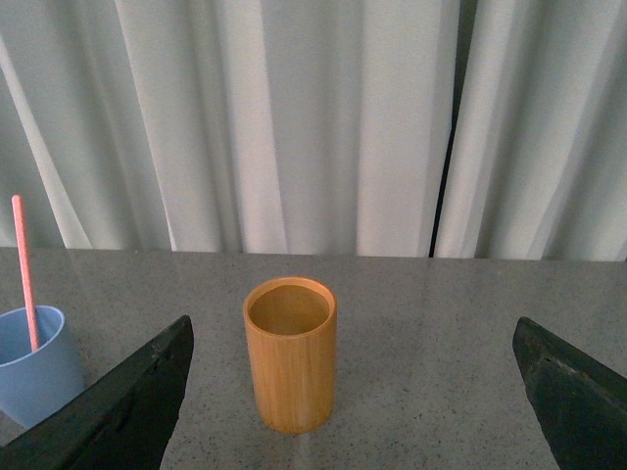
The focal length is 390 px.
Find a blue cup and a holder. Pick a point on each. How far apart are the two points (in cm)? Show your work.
Blue cup: at (34, 372), depth: about 33.1 cm
Holder: at (291, 353), depth: about 30.8 cm
Difference across the image: about 22.3 cm
Depth difference = 33.1 - 30.8 = 2.3 cm
Straight-line distance = sqrt(difference across the image^2 + depth difference^2) = sqrt(22.3^2 + 2.3^2) = 22.4 cm
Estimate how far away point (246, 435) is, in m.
0.37
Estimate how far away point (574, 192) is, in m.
0.61
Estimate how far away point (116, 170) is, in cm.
64.4
